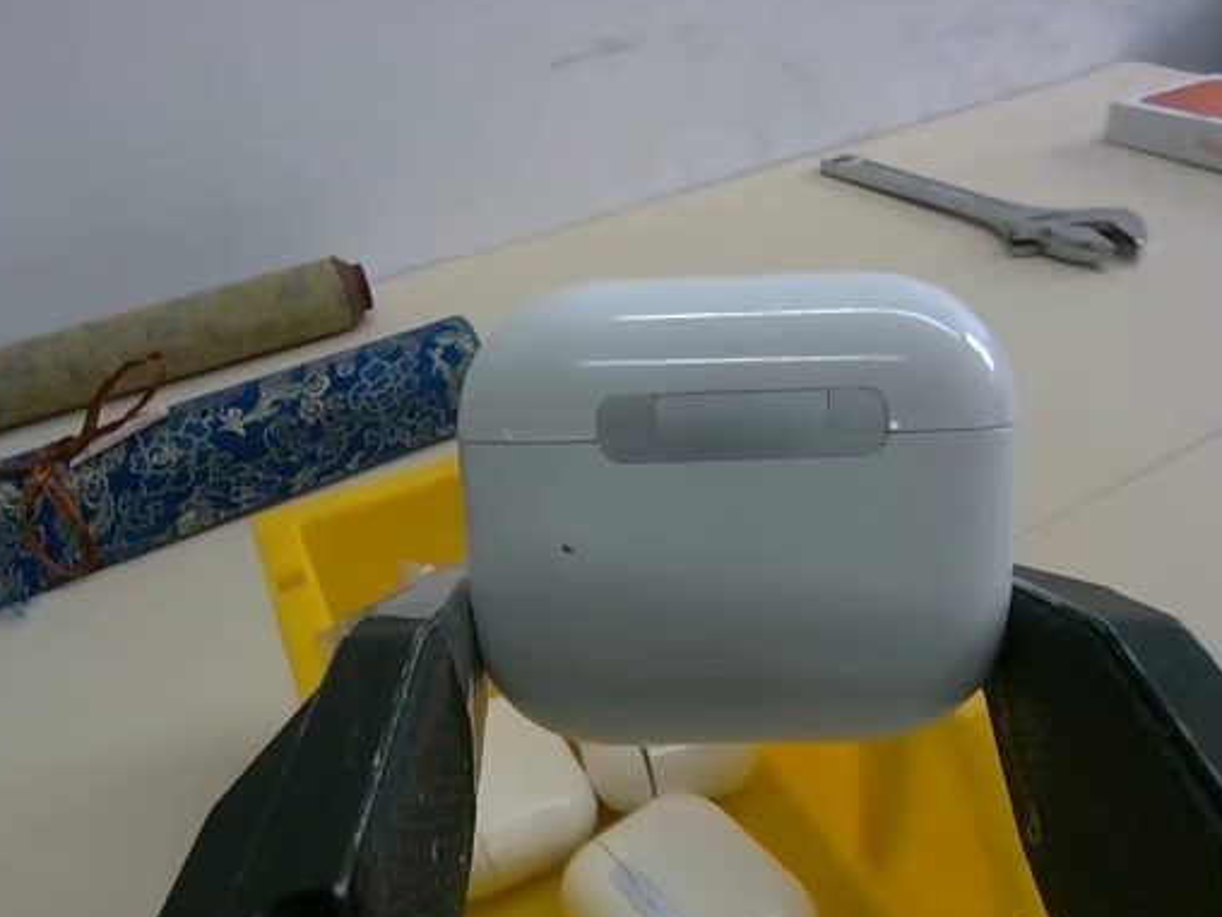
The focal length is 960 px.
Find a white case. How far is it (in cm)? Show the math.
Location: (737, 482)
Edge pixels: (467, 515), (1008, 501)
Span in the image = √((1008 - 467)² + (515 - 501)²) = 541 px
Real span ≈ 4.9 cm
Distance from the camera = focal length × real span / span in the image = 960 × 4.9 / 541 = 8.7 cm
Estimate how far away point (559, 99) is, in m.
0.660
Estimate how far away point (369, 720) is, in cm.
7.1
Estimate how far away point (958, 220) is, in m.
0.624
